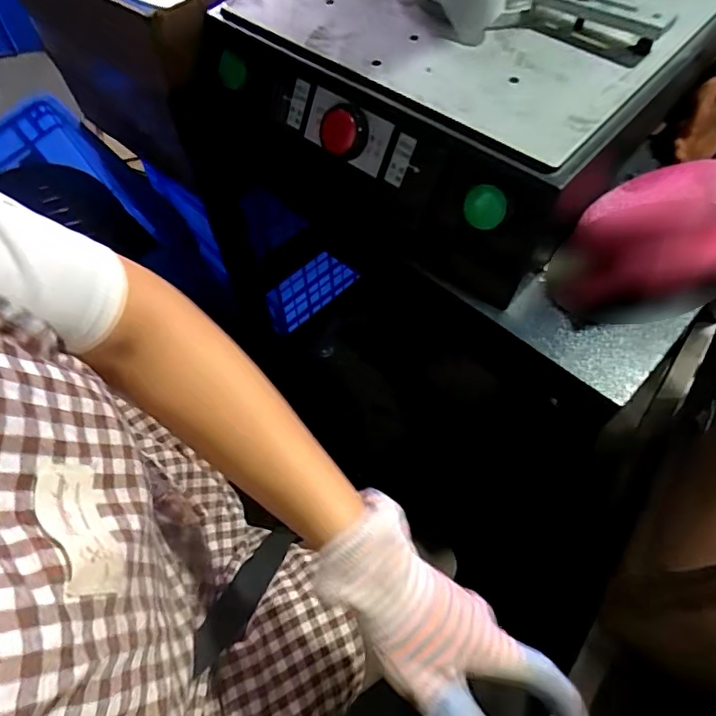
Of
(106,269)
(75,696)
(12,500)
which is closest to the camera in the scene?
(75,696)

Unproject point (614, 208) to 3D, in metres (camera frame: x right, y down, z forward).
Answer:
(0.195, -0.114, 0.401)

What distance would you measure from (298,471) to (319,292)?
85.1 centimetres

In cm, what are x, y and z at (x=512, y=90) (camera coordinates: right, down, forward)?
(12.0, -20.9, 40.8)

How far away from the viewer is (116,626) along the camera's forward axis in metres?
0.218

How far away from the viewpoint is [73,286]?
27.2 centimetres

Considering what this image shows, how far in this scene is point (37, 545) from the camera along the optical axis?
7.97 inches

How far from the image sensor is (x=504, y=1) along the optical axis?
43.8cm

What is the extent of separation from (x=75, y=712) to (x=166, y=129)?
1.982ft

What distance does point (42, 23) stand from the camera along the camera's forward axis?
68.6 cm

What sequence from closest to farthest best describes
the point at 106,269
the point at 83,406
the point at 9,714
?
the point at 9,714, the point at 83,406, the point at 106,269

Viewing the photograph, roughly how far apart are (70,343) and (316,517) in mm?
168

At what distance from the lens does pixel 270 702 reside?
0.401 meters

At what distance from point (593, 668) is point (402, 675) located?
31.9 cm

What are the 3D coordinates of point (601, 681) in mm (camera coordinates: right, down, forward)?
(227, 303, 495)

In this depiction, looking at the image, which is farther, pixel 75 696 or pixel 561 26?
pixel 561 26

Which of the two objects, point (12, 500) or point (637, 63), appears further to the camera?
point (637, 63)

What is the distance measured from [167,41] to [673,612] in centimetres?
68.3

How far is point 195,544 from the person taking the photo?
1.272 ft

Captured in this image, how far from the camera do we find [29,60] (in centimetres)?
203.0

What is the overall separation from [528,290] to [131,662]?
1.160 feet

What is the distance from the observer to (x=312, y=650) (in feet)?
1.400

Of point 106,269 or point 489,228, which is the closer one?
point 106,269
